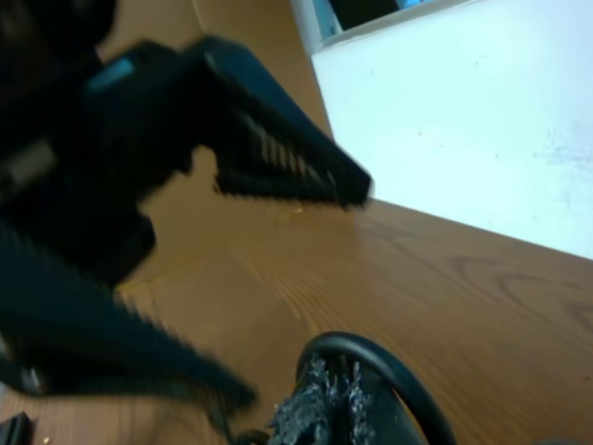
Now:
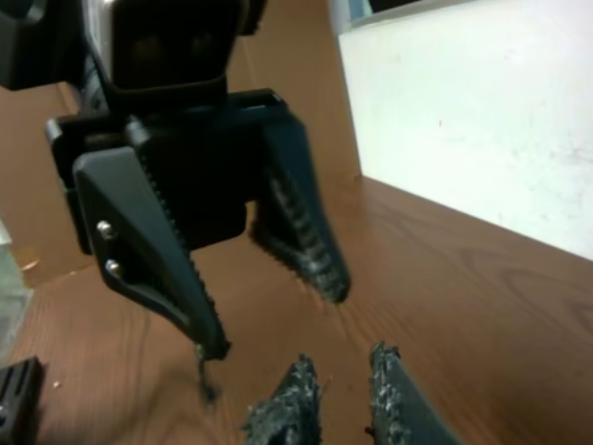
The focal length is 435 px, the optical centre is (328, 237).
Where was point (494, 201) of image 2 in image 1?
[482, 206]
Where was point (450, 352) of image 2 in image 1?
[452, 367]
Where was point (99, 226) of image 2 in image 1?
moved
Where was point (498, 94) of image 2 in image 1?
[475, 99]
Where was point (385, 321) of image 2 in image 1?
[382, 340]
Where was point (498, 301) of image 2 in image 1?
[496, 309]
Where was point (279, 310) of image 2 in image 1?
[274, 339]
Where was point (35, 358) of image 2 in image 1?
[23, 414]
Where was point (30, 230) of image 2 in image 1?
hidden
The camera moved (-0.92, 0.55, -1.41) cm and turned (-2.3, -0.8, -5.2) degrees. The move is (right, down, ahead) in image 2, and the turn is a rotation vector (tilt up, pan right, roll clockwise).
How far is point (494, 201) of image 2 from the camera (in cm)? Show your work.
Match in image 1: (482, 206)
Lens distortion: small
Without the rotation = (482, 206) rotated by (2.3, 0.8, 5.2) degrees = (492, 203)
Disparity in x = 492 - 494 = -2 px, too small to triangulate
Depth ≈ 73.2 cm
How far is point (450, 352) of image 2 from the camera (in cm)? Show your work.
Match in image 1: (452, 367)
Lens distortion: small
Without the rotation = (452, 367) rotated by (2.3, 0.8, 5.2) degrees = (446, 360)
Disparity in y = 360 - 352 = 8 px, too small to triangulate
Depth ≈ 48.8 cm
